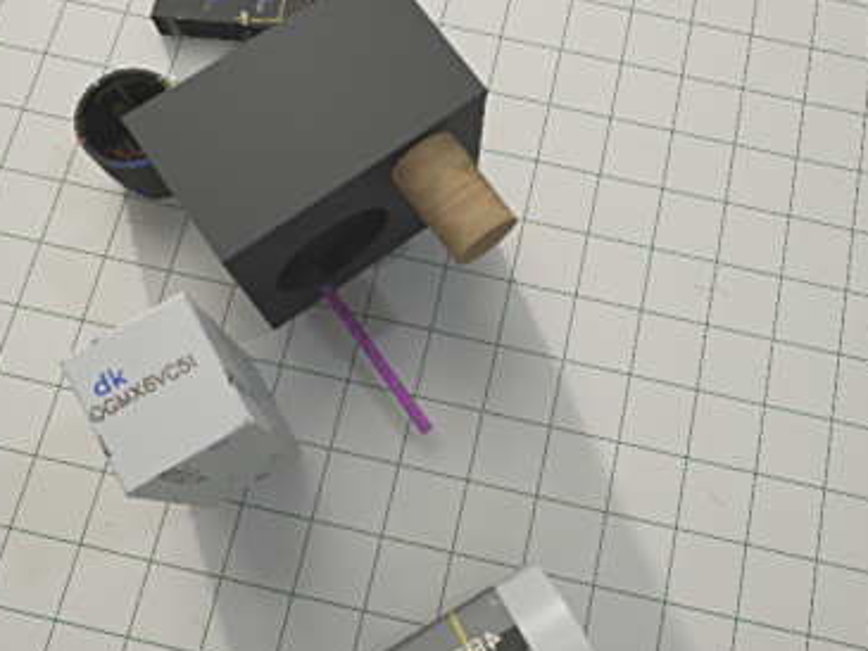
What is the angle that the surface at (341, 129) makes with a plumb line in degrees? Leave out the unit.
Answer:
90
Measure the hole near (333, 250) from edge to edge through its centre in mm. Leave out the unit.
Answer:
46
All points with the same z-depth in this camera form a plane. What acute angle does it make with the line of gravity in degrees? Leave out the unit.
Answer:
77
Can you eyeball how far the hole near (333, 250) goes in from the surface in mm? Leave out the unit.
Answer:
8
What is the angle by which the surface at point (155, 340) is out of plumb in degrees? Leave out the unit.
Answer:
90
